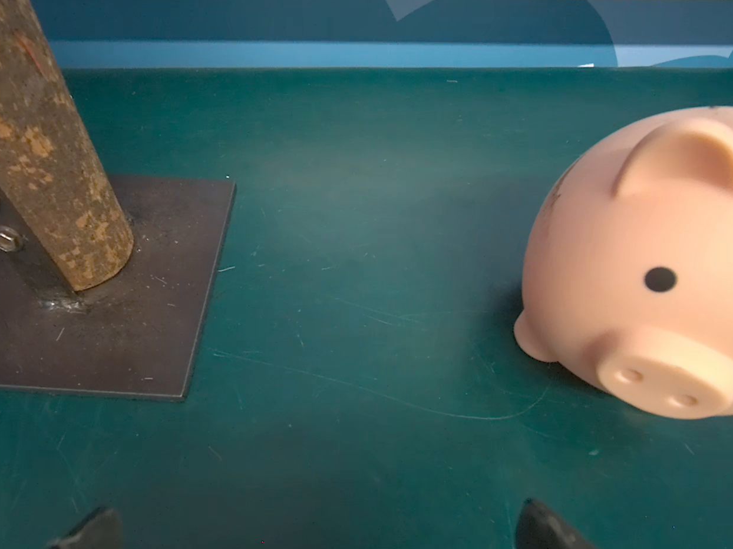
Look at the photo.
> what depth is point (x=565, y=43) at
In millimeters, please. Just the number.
414
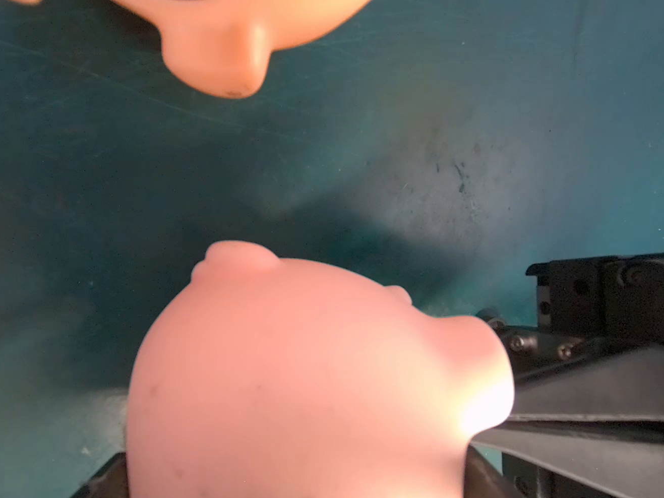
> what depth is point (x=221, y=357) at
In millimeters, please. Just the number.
77
